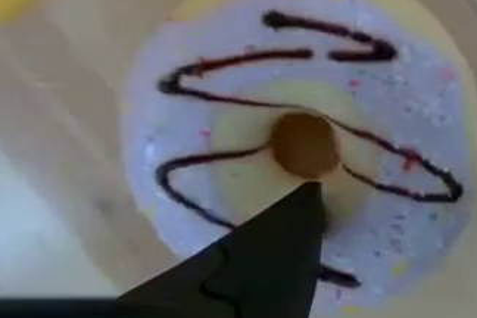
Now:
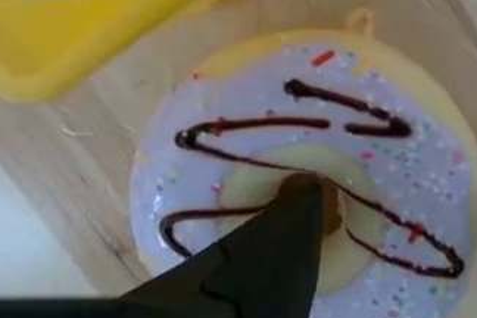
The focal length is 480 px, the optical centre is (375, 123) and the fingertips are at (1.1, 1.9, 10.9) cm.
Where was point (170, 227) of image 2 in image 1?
[165, 177]
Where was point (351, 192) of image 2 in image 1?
[340, 122]
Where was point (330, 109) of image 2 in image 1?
[311, 38]
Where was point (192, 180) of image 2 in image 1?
[180, 126]
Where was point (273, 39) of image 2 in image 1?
out of view
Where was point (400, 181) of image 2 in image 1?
[389, 106]
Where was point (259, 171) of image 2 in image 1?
[247, 111]
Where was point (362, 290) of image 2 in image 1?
[362, 221]
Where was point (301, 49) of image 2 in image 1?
out of view
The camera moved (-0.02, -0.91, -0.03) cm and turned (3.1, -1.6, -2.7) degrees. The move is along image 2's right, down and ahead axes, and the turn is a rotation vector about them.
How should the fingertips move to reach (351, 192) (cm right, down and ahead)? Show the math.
In image 1: (340, 122)
Lens distortion: small
Corrected for the turn = (340, 122) rotated by (-3.1, 1.6, 2.7) degrees = (353, 147)
Shift in y = 147 − 192 = -45 px
Pixels from centre = 147 − 123 = 24 px
Depth = (focal length × move down − pixels from centre × move ahead) / shift = (480 × (-0.91) − 24 × (-0.03)) / (-45) = (-436.8 − (-0.72)) / (-45) = -436.08 / (-45) = 9.7 cm
Right of the camera = (x − centre x) × depth / focal length = (351 − 375) × 9.7 / 480 = -0.5 cm
Down from the camera = (y − centre y) × depth / focal length = (192 − 123) × 9.7 / 480 = 1.4 cm
Offset = (right, down, depth) − fingertips = (-0.5, 1.4, 9.7) − (1.1, 1.9, 10.9) = (-1.6, -0.5, -1.2) cm
Between the fingers? yes
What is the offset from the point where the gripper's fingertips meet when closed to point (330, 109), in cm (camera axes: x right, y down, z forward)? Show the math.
In image 1: (311, 38)
Lens distortion: small
Corrected for the turn = (311, 38) rotated by (-3.1, 1.6, 2.7) degrees = (328, 62)
Shift in y = 62 − 109 = -47 px
Pixels from centre = 62 − 123 = -61 px
Depth = (focal length × move down − pixels from centre × move ahead) / shift = (480 × (-0.91) − (-61) × (-0.03)) / (-47) = (-436.8 − 1.83) / (-47) = -438.63 / (-47) = 9.3 cm
Right of the camera = (x − centre x) × depth / focal length = (330 − 375) × 9.3 / 480 = -0.9 cm
Down from the camera = (y − centre y) × depth / focal length = (109 − 123) × 9.3 / 480 = -0.3 cm
Offset = (right, down, depth) − fingertips = (-0.9, -0.3, 9.3) − (1.1, 1.9, 10.9) = (-2.0, -2.2, -1.6) cm
Between the fingers? no
